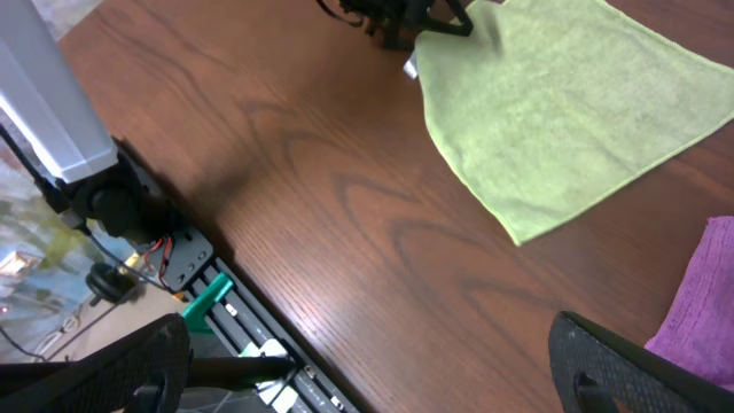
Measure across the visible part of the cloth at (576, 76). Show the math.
Actual size ≈ 29.3 cm
Endpoints: (445, 157), (651, 31)
Size in pixels = √((651 - 445)² + (157 - 31)²) = 241 px
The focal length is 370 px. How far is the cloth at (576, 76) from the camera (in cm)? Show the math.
Depth = focal length · actual size / size in pixels = 370 · 29.3 / 241 = 45.0 cm
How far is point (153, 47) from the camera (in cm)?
65.7
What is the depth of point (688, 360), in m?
0.319
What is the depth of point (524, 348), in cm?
36.0
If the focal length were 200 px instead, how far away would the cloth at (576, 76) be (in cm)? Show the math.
Depth = focal length · actual size / size in pixels = 200 · 29.3 / 241 = 24.3 cm
